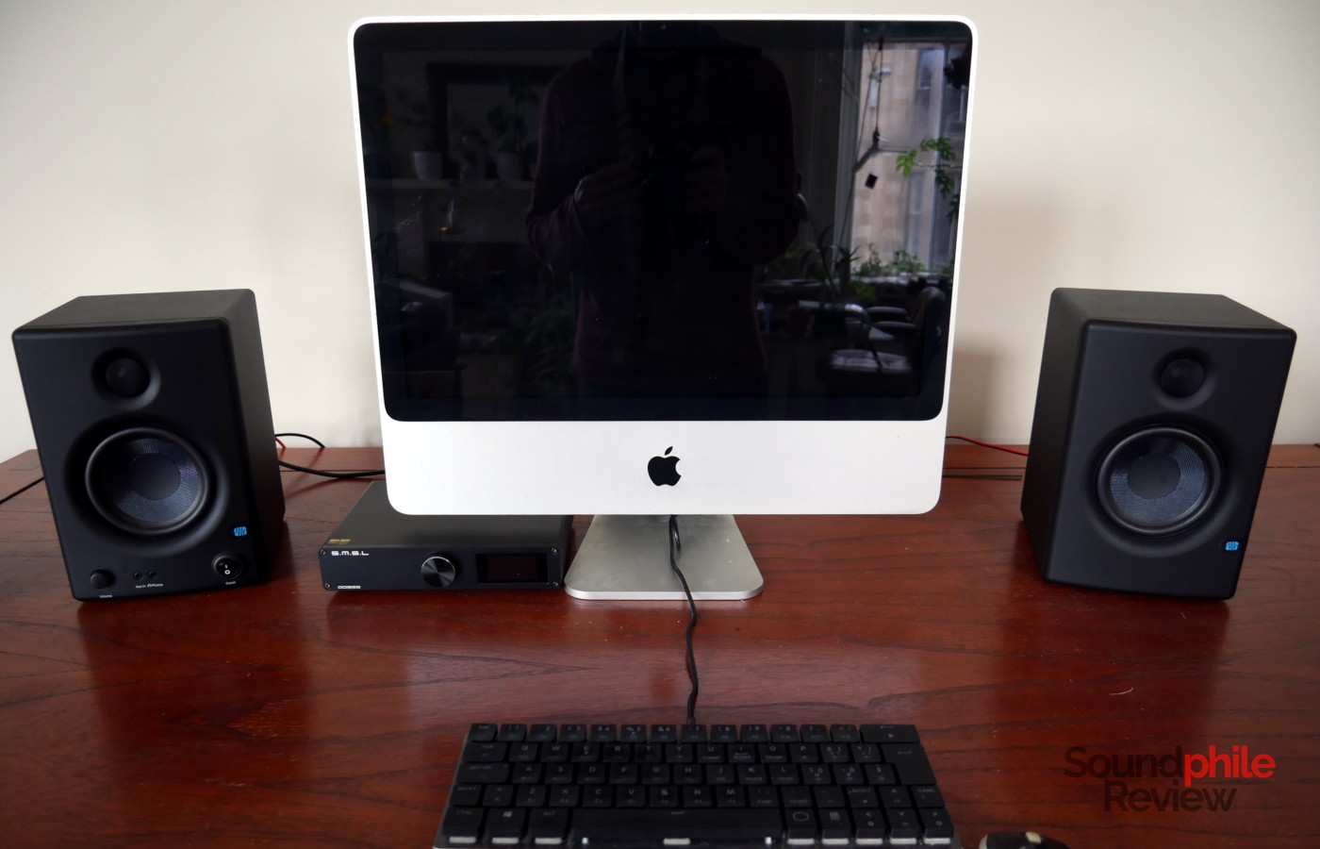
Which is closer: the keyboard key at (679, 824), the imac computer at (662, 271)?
the keyboard key

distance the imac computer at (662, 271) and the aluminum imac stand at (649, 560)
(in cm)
25.6 centimeters

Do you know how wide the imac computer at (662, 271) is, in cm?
46.4 centimeters

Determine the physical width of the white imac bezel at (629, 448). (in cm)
46.3 centimeters

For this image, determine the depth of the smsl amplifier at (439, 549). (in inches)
32.0 inches

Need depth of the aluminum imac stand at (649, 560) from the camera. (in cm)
86.2 centimeters

